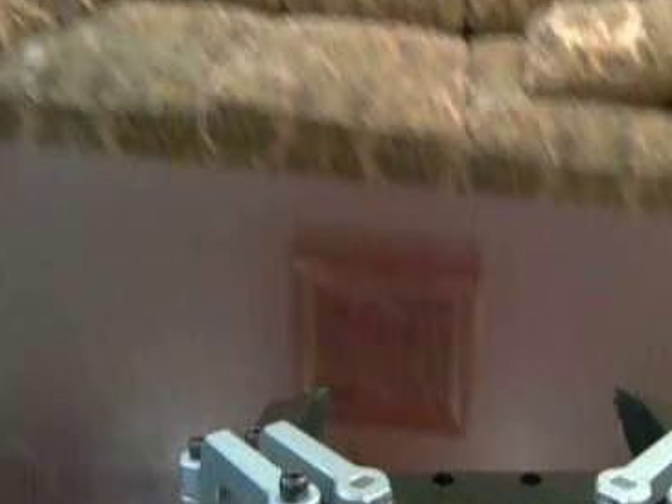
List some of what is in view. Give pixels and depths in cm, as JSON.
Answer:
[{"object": "table", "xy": [126, 309], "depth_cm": 69.8}]

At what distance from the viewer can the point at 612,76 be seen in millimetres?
1214

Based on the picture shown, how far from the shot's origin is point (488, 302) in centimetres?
68.7

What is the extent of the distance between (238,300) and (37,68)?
3.078 ft

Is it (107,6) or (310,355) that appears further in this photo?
(107,6)

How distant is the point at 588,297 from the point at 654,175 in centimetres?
56.8

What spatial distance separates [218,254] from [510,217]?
39.4 cm

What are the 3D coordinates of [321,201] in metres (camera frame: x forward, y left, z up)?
(0.860, 0.018, 0.055)

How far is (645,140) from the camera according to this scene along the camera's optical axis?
1.142 m

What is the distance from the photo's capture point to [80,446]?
55.9 cm

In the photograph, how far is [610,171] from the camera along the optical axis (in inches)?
44.61

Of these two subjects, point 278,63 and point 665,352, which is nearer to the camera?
point 665,352

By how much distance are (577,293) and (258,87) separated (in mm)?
810

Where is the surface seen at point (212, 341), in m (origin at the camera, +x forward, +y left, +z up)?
(0.654, 0.123, -0.068)

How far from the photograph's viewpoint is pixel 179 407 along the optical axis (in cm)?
58.6

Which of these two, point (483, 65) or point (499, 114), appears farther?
point (483, 65)

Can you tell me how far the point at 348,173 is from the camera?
4.004 feet

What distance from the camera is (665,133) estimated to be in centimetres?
115.5
